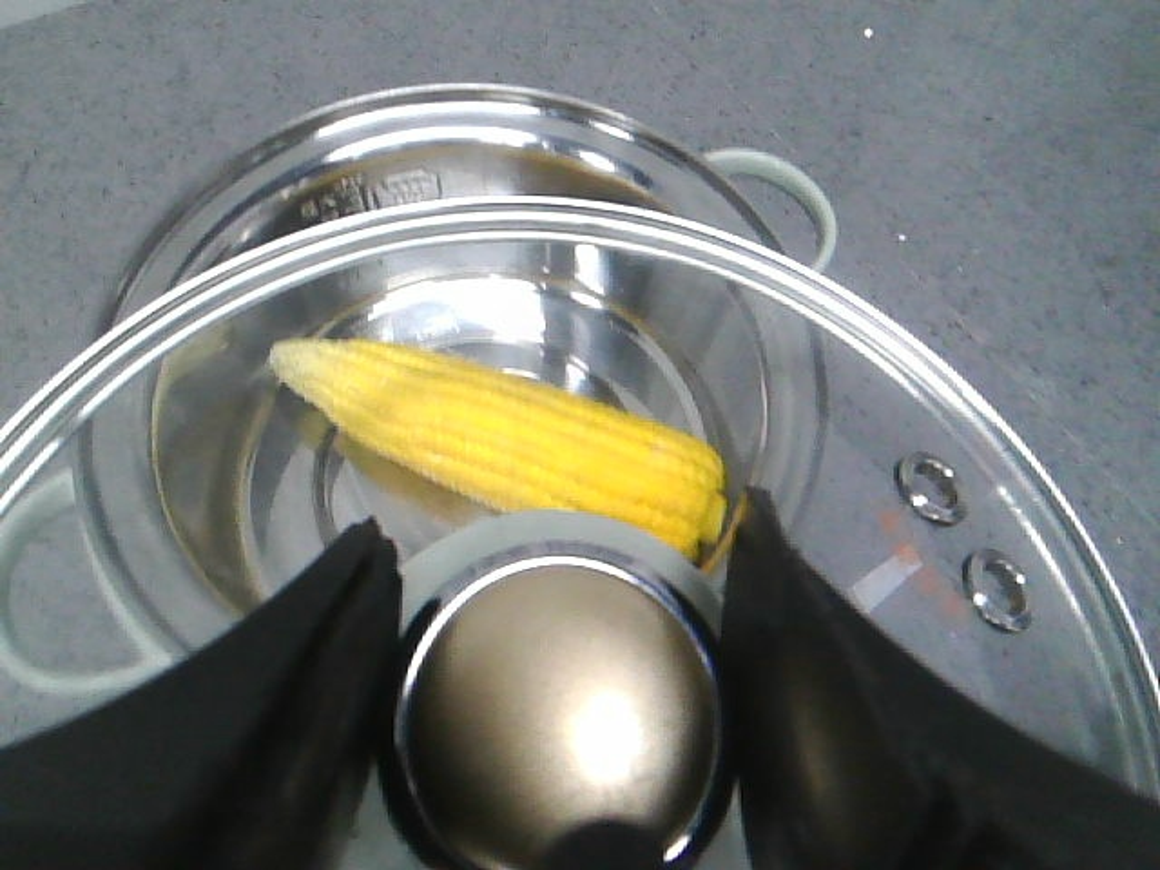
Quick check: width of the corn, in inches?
1.7
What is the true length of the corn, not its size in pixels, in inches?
6.3
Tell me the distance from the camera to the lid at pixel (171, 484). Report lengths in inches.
12.0
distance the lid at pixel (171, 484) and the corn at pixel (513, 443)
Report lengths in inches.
4.7
